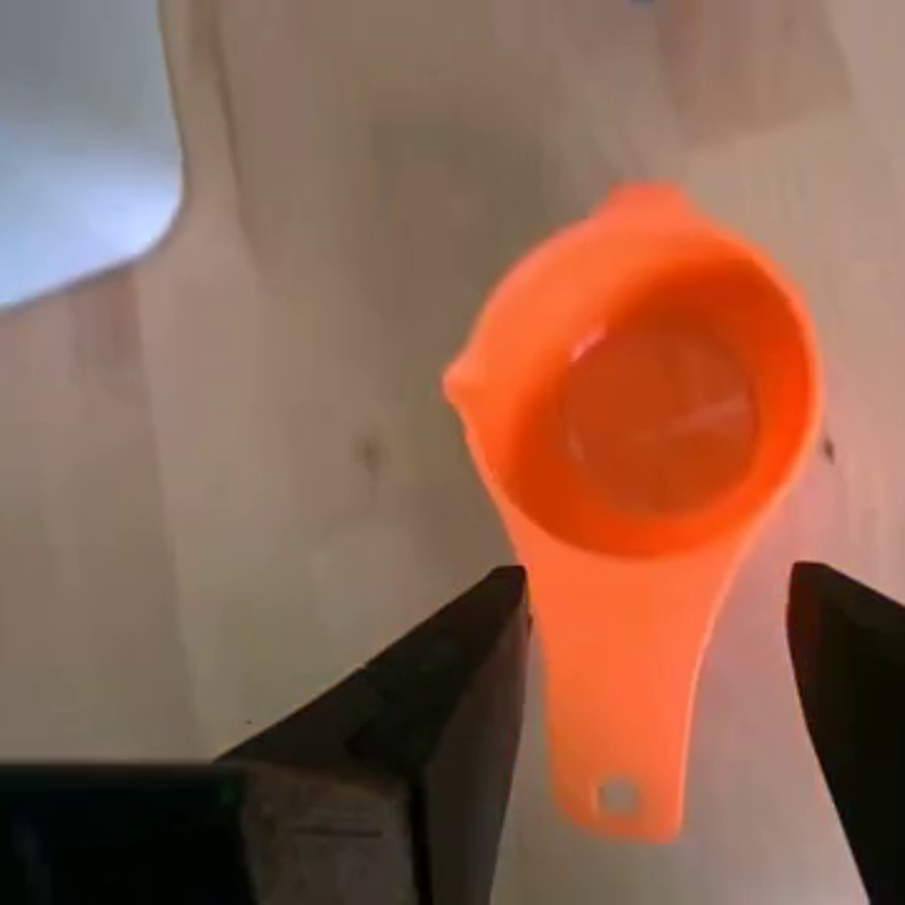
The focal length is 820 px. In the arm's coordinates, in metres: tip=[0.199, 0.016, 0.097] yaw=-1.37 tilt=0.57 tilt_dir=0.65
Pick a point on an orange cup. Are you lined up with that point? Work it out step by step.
Orange cup: pixel (649, 416)
Where the gripper would land: (726, 589)
Offset right in the picture ≈ -0.016 m
Offset up in the picture ≈ 0.043 m
Picture right, in the arm's axes = (cos(yaw), sin(yaw)) = (cos(-1.37), sin(-1.37)) = (0.199, -0.980)
Picture up, in the arm's axes = (-sin(yaw), cos(yaw)) = (0.980, 0.199)
Move = offset right × picture right + offset up × picture up = -0.016 × (0.199, -0.980) + 0.043 × (0.980, 0.199) = (0.039, 0.024) m
Target = tip + move = (0.199, 0.016) + (0.039, 0.024) = (0.238, 0.040) m
Distance to move = √(0.039² + 0.024²) = 0.046 m
Lined up (within 0.02 m)? 0.046 ≥ 0.02, so no
